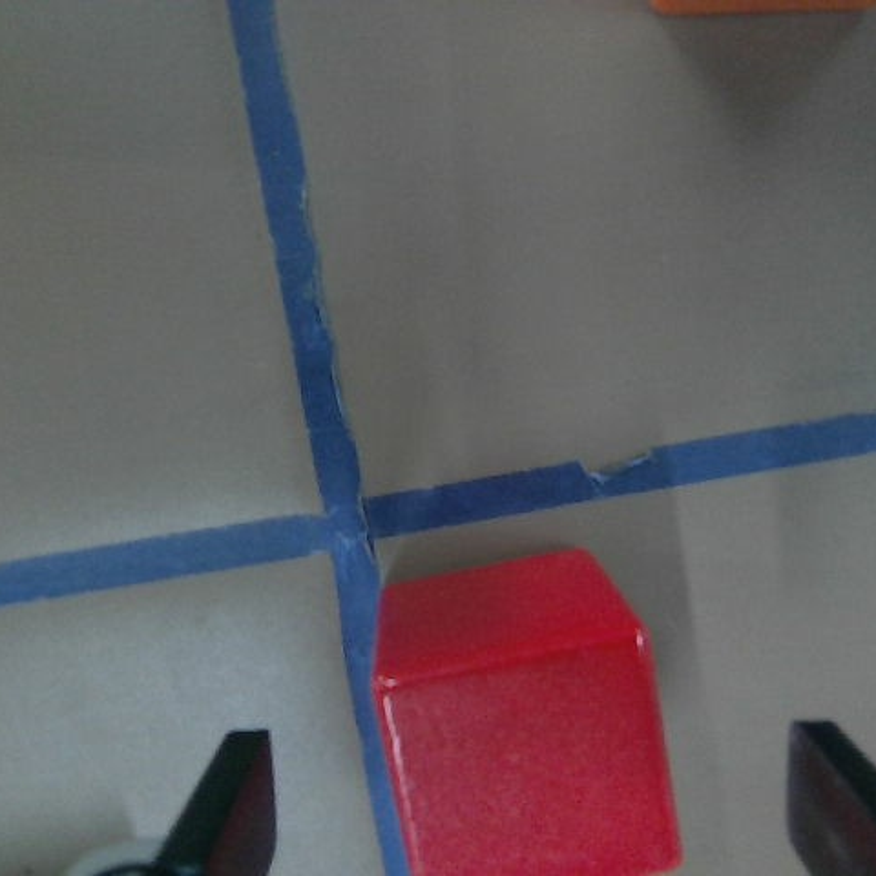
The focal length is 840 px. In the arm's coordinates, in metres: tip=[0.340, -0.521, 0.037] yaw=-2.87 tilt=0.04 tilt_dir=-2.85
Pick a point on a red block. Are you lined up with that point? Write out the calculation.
Red block: pixel (517, 688)
Going straight down, the gripper lands at: (526, 749)
Offset right in the image ≈ -0.003 m
Offset up in the image ≈ 0.016 m
Image right, in the arm's axes = (cos(yaw), sin(yaw)) = (cos(-2.87), sin(-2.87)) = (-0.963, -0.268)
Image up, in the arm's axes = (-sin(yaw), cos(yaw)) = (0.268, -0.963)
Move = offset right × image right + offset up × image up = -0.003 × (-0.963, -0.268) + 0.016 × (0.268, -0.963) = (0.007, -0.015) m
Goal = tip + move = (0.340, -0.521) + (0.007, -0.015) = (0.347, -0.536) m
Distance to move = √(0.007² + (-0.015)²) = 0.017 m
Lined up (within 0.02 m)? 0.017 < 0.02, so yes
